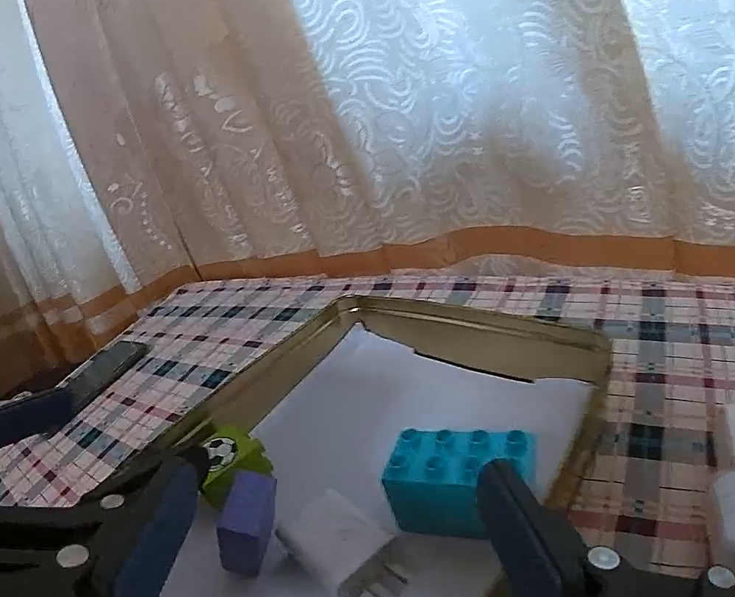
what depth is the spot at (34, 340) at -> 103.6 centimetres.
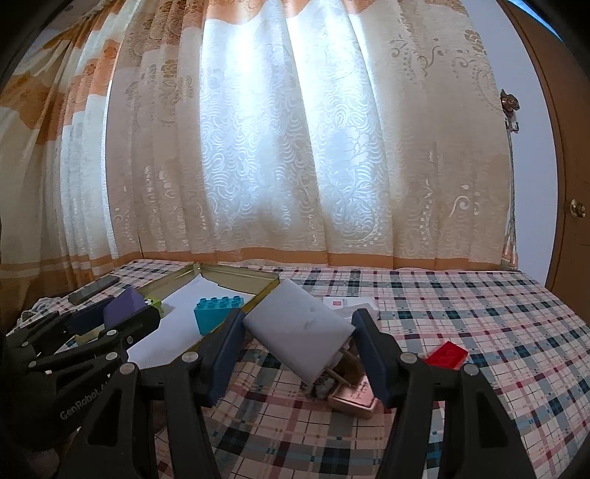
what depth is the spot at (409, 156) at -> 39.0 centimetres.
